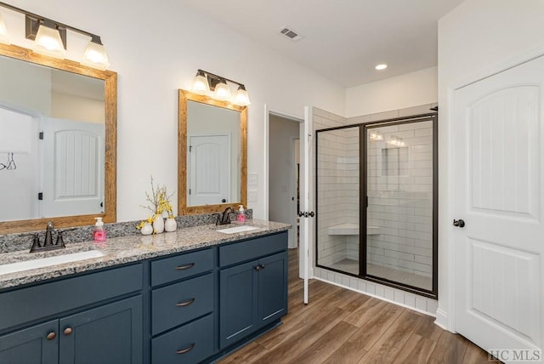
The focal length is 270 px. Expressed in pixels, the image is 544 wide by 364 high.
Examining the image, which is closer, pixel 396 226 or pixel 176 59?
pixel 176 59

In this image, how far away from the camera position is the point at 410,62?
3.36 m

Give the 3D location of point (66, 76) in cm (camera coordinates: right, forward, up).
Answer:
(-134, 177, 69)

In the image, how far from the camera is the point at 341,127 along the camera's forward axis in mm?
3484

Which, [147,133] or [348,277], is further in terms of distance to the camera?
[348,277]

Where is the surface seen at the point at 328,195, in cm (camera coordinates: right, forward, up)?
(80, 385, -19)

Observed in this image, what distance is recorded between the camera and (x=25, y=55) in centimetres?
161

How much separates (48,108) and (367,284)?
3388mm

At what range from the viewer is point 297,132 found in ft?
16.1

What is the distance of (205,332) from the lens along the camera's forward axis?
1828mm

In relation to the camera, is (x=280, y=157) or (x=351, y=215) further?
(x=280, y=157)

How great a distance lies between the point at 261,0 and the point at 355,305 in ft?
9.99

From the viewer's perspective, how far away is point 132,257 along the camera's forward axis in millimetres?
1487

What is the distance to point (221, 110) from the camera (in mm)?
2600

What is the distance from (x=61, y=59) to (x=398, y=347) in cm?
317

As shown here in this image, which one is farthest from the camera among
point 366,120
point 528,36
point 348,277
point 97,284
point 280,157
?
point 280,157

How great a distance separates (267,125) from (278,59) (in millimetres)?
823

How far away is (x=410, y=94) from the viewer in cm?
368

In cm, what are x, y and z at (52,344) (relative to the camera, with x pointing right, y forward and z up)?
(-102, 126, -75)

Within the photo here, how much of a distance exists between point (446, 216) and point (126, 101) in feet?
9.25

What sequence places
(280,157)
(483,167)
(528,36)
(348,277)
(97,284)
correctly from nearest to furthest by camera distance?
1. (97,284)
2. (528,36)
3. (483,167)
4. (348,277)
5. (280,157)

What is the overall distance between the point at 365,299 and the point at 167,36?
3.25 m

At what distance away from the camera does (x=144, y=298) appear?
61.5 inches
